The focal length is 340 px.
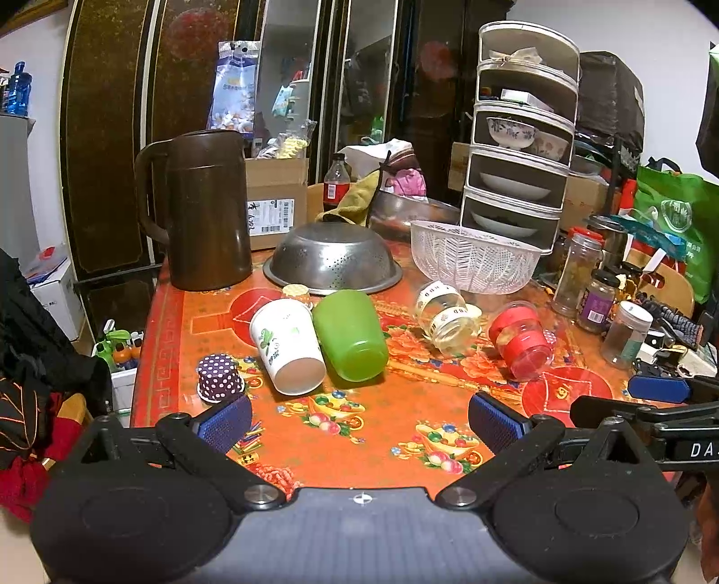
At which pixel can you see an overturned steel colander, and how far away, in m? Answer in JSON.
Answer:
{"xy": [333, 258], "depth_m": 0.538}

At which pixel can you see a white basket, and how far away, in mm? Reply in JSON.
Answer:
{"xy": [474, 256], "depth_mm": 468}

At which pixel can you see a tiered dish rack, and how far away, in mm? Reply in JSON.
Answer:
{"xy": [524, 135], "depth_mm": 532}

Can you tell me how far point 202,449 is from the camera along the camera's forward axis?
7.5cm

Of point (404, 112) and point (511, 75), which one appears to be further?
point (404, 112)

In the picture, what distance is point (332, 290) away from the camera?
0.53 metres

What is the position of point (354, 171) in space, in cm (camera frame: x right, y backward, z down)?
(-1.1, -77.7, -36.4)

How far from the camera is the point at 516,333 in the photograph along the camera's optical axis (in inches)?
14.26

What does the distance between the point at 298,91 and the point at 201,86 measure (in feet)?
1.14

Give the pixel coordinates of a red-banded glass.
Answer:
(521,342)

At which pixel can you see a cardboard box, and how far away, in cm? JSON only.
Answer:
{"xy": [277, 202], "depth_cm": 66.2}

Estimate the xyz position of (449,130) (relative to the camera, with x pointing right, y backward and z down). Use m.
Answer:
(0.412, -1.318, -0.856)

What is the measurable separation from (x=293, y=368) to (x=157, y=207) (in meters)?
1.01

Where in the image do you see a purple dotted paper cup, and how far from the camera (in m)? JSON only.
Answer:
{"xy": [219, 378], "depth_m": 0.297}

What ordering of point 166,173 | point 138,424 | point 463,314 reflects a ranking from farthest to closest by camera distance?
point 166,173
point 463,314
point 138,424

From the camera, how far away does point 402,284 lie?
0.60 meters

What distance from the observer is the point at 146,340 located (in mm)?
383

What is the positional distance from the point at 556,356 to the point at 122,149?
1.27 metres

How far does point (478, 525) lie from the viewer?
50mm

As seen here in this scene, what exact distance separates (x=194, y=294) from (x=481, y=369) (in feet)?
1.47

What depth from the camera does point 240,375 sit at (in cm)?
32.8

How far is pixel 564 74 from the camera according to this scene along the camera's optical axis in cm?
44.5

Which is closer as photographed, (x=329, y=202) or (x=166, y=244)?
(x=166, y=244)
